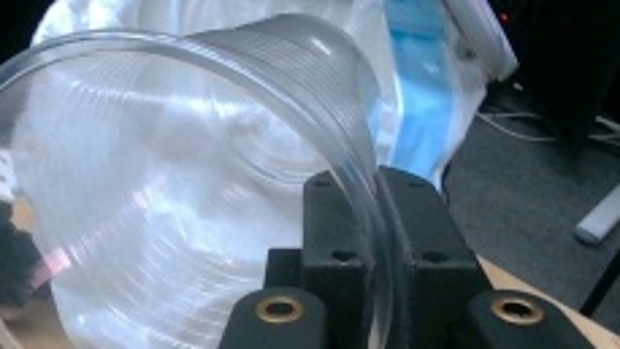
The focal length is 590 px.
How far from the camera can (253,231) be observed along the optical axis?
16.8cm

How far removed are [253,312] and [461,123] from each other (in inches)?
7.33

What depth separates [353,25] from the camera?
37.6 centimetres

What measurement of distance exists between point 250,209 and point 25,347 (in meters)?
0.07

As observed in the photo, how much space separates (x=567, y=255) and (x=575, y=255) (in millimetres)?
22

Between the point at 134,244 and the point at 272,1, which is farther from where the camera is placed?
the point at 272,1

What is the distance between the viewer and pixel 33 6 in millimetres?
1310

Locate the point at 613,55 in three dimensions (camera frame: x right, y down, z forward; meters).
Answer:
(0.784, -0.307, 1.530)

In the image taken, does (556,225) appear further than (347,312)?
Yes

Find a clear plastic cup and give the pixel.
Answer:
(169,204)

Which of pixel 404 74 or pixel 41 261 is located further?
pixel 404 74

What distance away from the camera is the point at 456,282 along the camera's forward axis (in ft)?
0.26

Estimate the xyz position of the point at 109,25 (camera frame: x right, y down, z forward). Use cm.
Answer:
(-10.7, -8.0, 31.6)

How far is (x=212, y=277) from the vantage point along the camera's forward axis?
0.17 meters

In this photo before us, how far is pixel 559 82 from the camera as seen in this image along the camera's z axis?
5.961ft

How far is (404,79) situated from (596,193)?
1.69 meters

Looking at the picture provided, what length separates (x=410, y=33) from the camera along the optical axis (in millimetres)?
262

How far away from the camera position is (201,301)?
165 mm
